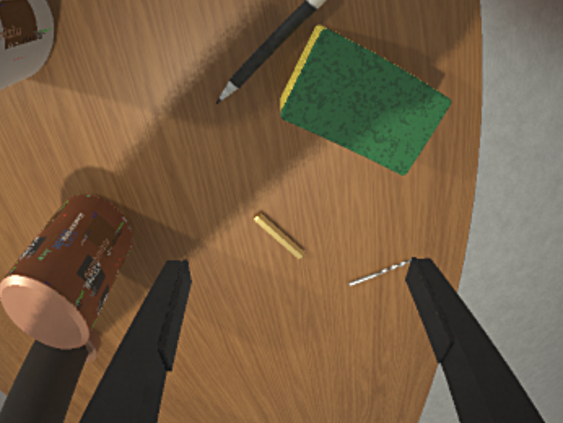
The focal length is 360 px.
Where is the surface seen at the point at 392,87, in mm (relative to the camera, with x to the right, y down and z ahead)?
(64, -71, 190)

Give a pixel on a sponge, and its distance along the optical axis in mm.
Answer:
[362,101], 196 mm

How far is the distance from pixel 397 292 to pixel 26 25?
375mm

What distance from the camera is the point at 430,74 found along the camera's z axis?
220mm

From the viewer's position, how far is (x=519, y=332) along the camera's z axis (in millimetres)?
1462

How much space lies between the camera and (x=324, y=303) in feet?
1.116

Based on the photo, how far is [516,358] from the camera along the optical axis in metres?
1.606

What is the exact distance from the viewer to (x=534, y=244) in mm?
1148

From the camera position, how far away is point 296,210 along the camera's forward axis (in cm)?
28.1

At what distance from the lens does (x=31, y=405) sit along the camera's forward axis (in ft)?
0.835

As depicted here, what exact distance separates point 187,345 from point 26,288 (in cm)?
23.2

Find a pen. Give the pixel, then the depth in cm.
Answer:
(274, 43), 20.3 cm

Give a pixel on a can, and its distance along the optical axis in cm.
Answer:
[67,272], 20.3 cm

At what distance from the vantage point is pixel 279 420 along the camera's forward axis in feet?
1.624

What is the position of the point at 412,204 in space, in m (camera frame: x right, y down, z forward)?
(0.106, -0.006, 0.278)

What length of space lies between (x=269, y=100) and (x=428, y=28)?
120 mm

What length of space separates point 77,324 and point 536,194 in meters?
1.314
